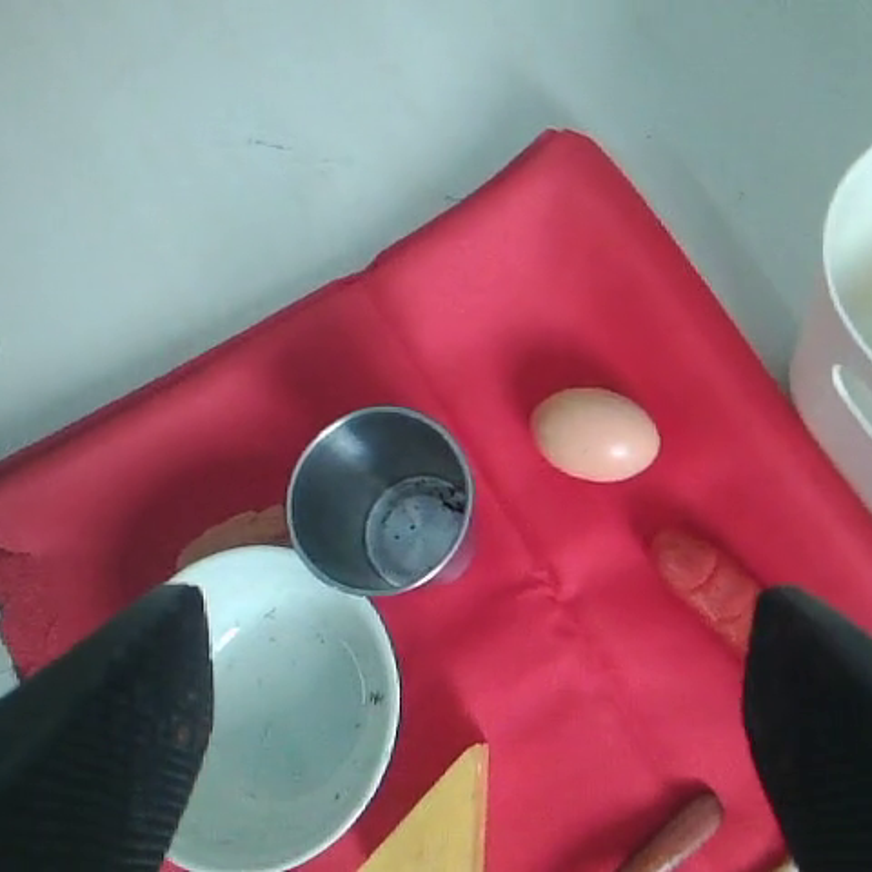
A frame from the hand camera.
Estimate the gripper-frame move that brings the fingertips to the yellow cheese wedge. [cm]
Left 1.5 centimetres, down 21.7 centimetres, forward 17.7 centimetres

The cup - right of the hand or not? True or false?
False

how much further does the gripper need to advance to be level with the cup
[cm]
29.7 centimetres

